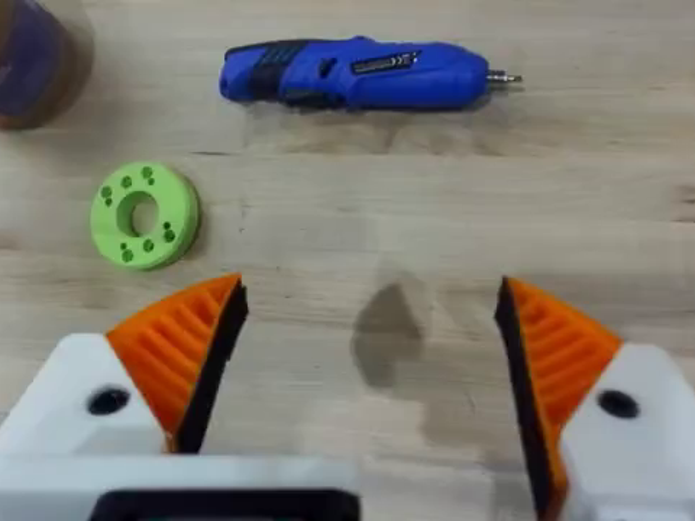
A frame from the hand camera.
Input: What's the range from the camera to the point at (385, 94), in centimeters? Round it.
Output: About 39 centimeters.
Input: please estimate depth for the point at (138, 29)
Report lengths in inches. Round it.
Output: About 19 inches.
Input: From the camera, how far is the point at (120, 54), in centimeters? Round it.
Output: Approximately 47 centimeters.
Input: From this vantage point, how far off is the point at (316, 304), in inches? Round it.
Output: The camera is 16 inches from the point at (316, 304).
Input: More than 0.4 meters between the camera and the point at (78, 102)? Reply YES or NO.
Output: YES
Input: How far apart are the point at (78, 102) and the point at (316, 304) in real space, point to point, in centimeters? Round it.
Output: ~29 centimeters
